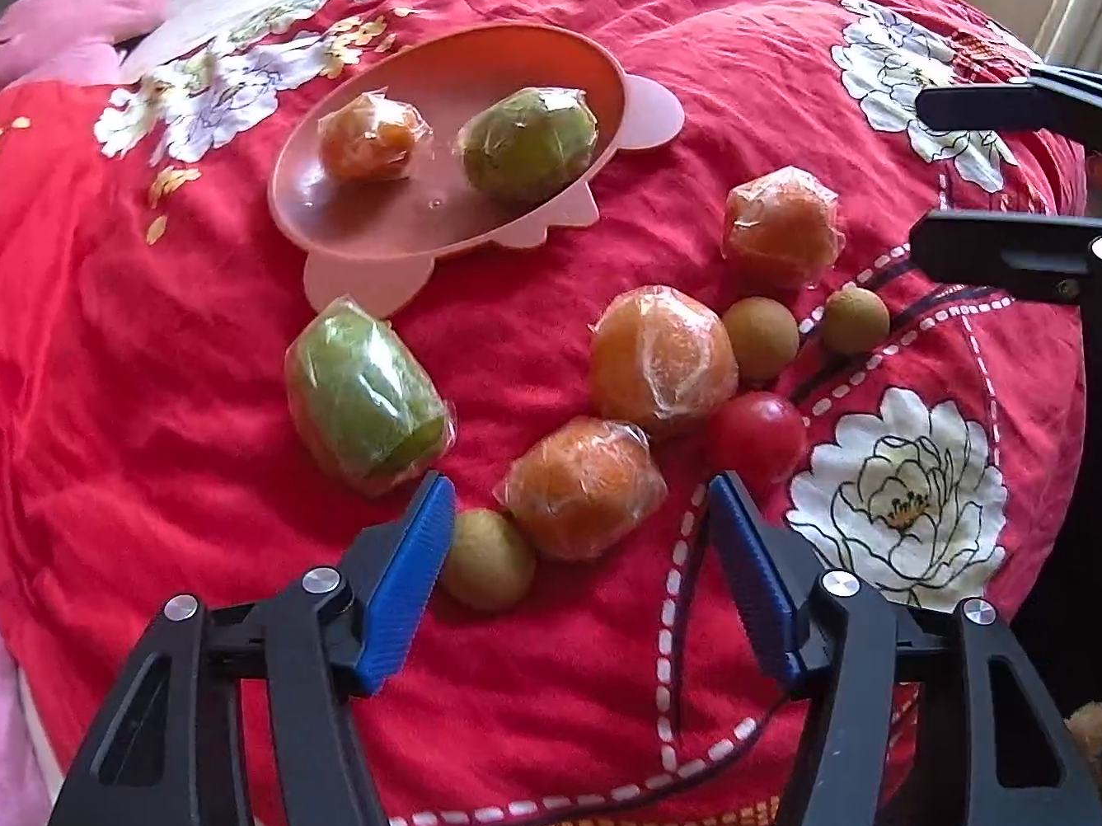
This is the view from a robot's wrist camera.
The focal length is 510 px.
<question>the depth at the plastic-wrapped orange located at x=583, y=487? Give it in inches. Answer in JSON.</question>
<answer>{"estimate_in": 4.5}</answer>
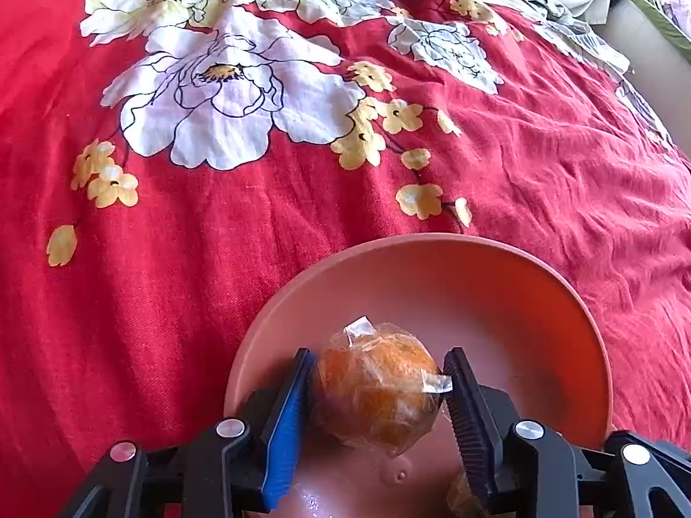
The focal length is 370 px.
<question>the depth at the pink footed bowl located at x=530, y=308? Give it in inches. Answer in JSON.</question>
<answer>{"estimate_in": 5.9}</answer>
